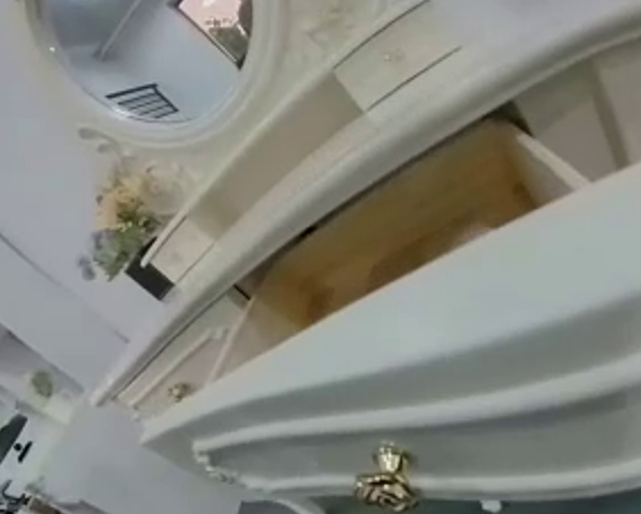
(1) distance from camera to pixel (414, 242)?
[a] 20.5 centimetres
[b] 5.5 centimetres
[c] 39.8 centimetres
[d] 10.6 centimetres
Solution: [c]
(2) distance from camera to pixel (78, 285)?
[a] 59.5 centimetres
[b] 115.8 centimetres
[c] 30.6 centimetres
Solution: [b]
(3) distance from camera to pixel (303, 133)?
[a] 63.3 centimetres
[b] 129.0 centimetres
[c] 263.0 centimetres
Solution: [a]
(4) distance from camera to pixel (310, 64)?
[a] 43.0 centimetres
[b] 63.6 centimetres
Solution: [b]
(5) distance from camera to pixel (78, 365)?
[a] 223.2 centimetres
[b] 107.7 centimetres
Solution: [b]
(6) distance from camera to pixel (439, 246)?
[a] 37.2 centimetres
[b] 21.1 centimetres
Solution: [a]
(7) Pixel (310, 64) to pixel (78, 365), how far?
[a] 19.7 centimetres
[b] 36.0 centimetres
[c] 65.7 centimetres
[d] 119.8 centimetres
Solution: [d]
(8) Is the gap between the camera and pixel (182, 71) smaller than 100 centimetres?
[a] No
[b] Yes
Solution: [b]
